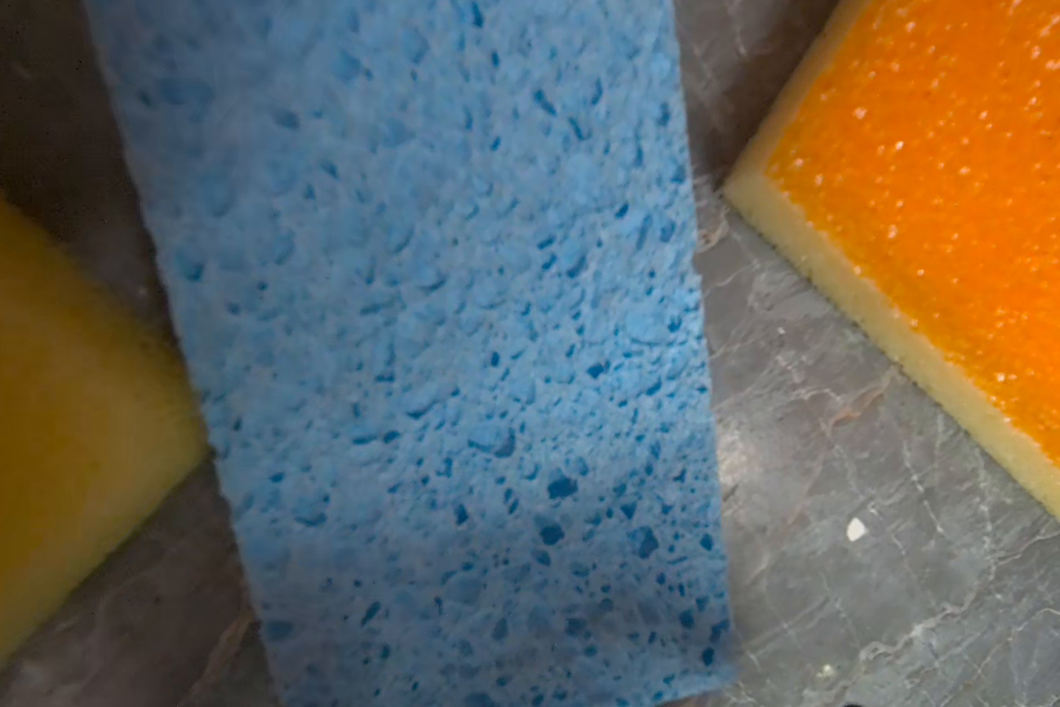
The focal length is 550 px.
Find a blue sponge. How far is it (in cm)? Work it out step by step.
Pixel: (407, 135)
Endpoints: (192, 373), (693, 243)
Span in pixels = √((693 − 192)² + (373 − 243)²) = 518 px
Physical span ≈ 7.4 cm
Distance = focal length × physical span / span in pixels = 550 × 7.4 / 518 = 7.9 cm
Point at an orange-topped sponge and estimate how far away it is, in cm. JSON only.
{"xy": [1022, 170], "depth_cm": 9.1}
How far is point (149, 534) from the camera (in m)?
0.088
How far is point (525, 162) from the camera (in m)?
0.079
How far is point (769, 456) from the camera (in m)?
0.112
